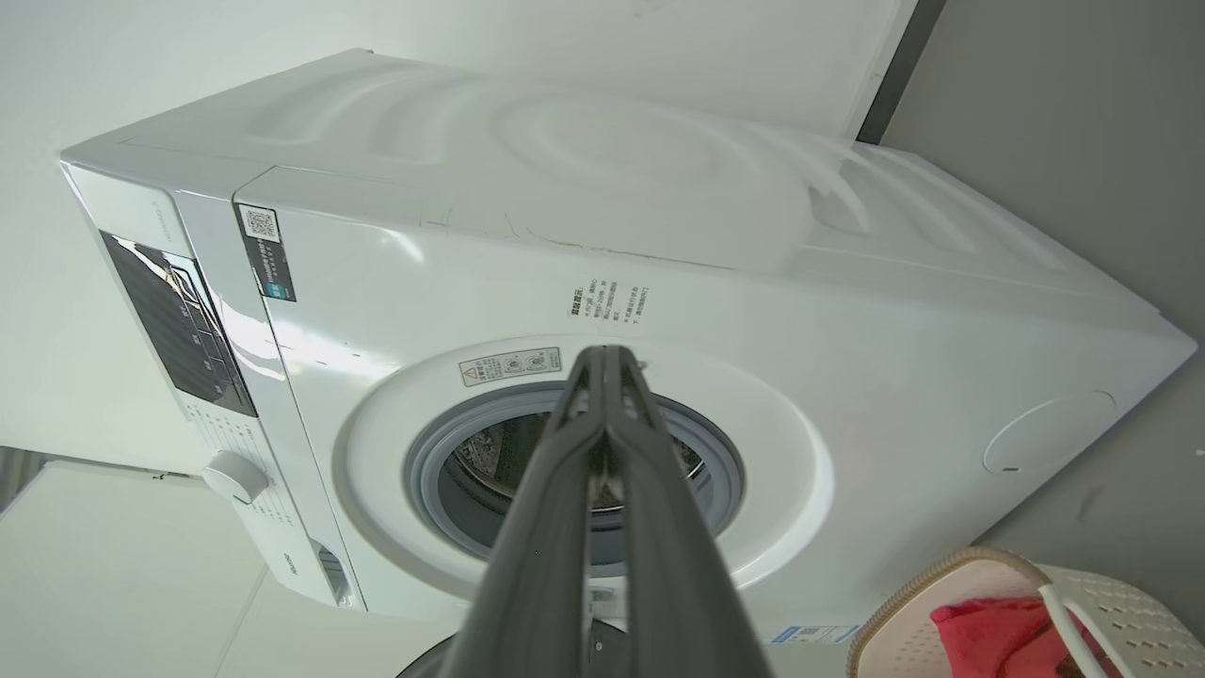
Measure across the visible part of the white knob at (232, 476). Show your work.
Physical span ≈ 5.3 cm
Endpoints: (211, 460), (258, 495)
Span in the image = sqrt((258 - 211)^2 + (495 - 460)^2) = 59 px
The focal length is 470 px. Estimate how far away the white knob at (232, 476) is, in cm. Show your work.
Distance from the camera = focal length * physical span / span in the image = 470 * 5.3 / 59 = 42.2 cm
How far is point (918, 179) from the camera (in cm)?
59.5
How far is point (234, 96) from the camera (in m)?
0.389
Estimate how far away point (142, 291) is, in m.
0.322
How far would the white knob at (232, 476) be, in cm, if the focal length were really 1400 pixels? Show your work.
Distance from the camera = focal length * physical span / span in the image = 1400 * 5.3 / 59 = 125.8 cm
